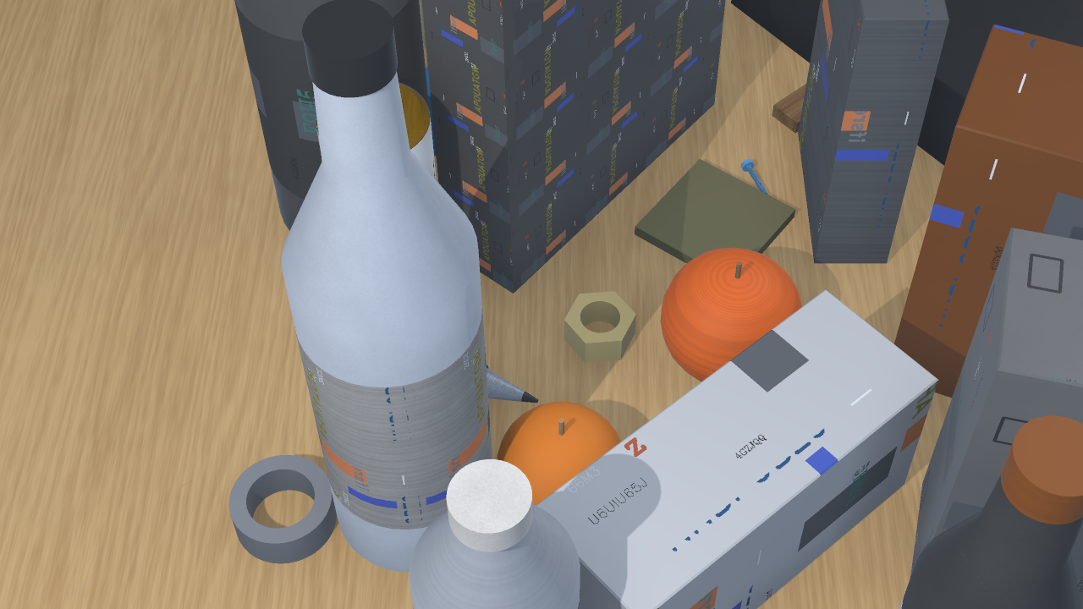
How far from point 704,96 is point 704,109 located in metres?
0.01

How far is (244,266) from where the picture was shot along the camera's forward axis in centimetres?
83.8

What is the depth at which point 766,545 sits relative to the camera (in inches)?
26.01

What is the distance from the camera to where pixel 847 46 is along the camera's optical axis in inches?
29.06

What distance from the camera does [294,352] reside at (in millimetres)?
803

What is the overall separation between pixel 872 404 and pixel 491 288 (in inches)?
9.31

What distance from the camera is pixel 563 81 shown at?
2.453ft

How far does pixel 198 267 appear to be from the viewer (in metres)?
0.84

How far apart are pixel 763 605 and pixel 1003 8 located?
38.3 cm

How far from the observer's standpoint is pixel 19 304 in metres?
0.82

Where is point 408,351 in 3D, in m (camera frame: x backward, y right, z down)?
(-0.590, -0.051, 0.018)

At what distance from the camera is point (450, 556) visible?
55.7cm

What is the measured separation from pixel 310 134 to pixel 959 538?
0.38 m

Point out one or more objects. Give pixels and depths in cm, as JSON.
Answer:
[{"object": "box", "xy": [865, 120], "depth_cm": 74.9}, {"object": "tile", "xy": [713, 216], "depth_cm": 84.8}]

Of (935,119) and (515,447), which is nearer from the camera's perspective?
(515,447)

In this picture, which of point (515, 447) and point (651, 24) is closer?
point (515, 447)

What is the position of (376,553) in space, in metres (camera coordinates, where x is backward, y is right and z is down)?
(-0.716, -0.076, 0.115)

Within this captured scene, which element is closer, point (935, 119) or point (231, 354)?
point (231, 354)
